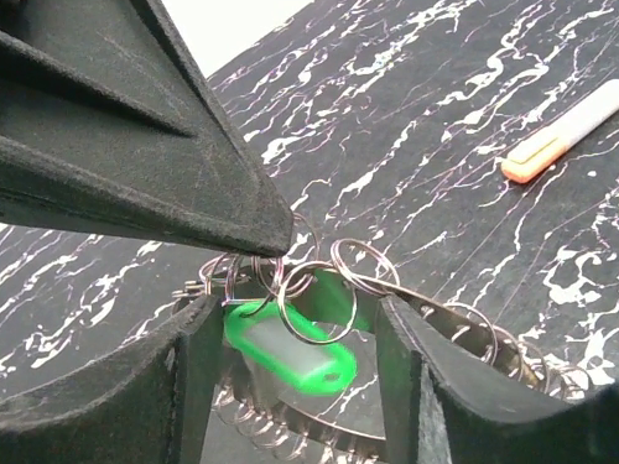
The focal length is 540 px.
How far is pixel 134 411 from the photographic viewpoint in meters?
0.08

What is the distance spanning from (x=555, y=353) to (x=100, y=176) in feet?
0.79

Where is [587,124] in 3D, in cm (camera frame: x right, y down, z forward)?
(19.5, -7.5, 37.0)

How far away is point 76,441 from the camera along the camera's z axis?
0.06 m

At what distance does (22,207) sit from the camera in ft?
0.41

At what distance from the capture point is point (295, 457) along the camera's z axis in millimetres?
279

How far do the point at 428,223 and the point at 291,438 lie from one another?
0.564ft

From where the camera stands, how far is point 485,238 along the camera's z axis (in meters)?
0.34

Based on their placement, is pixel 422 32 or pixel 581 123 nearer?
pixel 581 123

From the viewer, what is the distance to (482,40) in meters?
0.54

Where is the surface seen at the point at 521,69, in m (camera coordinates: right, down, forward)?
(0.187, -0.143, 0.469)

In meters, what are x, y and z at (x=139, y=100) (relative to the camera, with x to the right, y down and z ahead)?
(-0.039, -0.030, 0.124)

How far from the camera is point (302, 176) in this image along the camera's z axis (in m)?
0.47

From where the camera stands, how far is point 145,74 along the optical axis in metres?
0.13

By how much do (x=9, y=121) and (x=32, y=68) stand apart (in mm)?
12

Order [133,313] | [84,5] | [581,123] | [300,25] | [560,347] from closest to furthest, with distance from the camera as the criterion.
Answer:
[84,5], [560,347], [581,123], [133,313], [300,25]

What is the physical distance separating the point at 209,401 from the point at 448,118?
0.38m

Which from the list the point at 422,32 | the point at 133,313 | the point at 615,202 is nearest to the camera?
the point at 615,202

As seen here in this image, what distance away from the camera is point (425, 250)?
0.35 meters

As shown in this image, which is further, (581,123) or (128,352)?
(581,123)

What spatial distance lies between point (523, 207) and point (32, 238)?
498 mm

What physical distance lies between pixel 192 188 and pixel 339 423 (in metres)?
0.20

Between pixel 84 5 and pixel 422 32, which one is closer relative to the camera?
pixel 84 5
